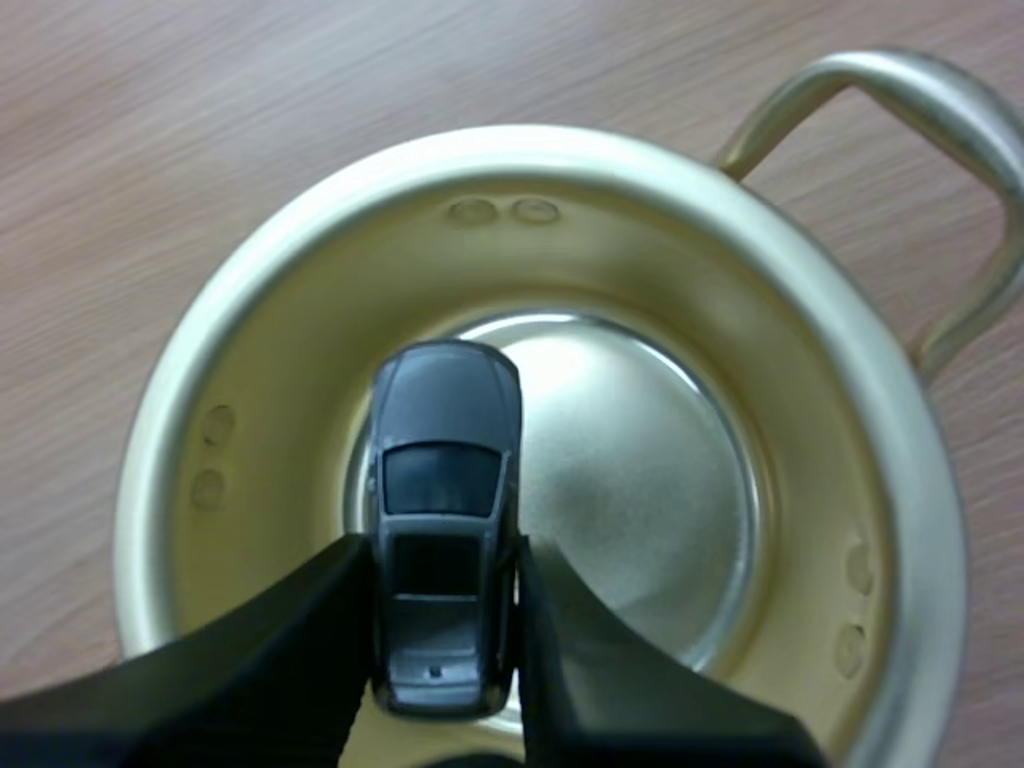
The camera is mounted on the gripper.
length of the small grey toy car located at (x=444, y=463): 63 millimetres
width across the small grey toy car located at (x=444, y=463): 24 millimetres
